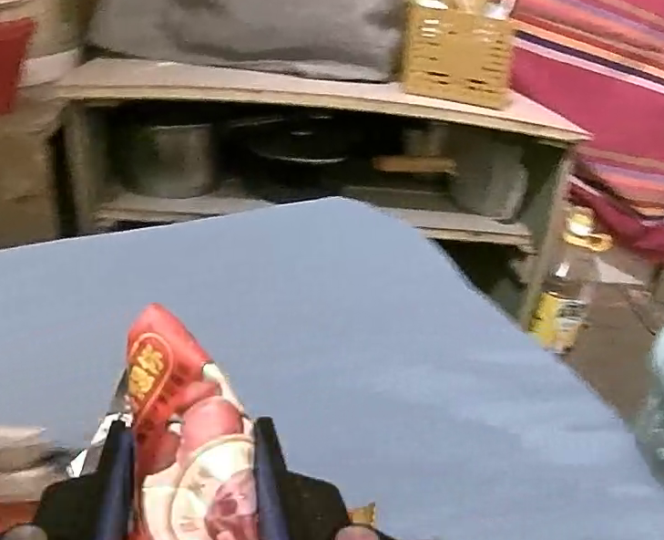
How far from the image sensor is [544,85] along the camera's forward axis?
1137 millimetres

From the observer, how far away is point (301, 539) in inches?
3.05

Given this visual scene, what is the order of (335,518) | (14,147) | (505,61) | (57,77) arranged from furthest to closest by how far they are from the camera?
1. (57,77)
2. (505,61)
3. (14,147)
4. (335,518)

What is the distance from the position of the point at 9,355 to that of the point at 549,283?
1.110m

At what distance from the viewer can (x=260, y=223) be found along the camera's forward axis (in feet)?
1.596

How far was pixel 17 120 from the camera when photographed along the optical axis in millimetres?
621

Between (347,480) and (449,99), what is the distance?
2.124 feet

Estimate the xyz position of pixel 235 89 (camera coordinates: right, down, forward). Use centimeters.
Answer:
(-11.7, -23.4, 69.6)

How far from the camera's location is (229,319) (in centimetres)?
36.4

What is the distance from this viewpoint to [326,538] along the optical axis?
0.078 metres

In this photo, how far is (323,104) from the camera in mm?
704

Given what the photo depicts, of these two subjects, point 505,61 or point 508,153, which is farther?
point 508,153

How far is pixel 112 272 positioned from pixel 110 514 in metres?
0.336

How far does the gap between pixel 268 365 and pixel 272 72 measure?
23.30 inches

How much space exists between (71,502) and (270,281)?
0.334m

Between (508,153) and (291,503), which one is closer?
(291,503)

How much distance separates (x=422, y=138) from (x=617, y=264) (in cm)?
96.3

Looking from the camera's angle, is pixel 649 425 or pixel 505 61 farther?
pixel 505 61

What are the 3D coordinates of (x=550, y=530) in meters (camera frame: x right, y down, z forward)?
(0.119, 0.127, 0.251)

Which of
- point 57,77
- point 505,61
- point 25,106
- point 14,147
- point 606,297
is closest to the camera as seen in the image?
point 14,147

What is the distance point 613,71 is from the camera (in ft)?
3.750

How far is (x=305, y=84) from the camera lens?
753 millimetres

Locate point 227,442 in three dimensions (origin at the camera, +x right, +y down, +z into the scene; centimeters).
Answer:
(-1.9, 3.2, 10.1)
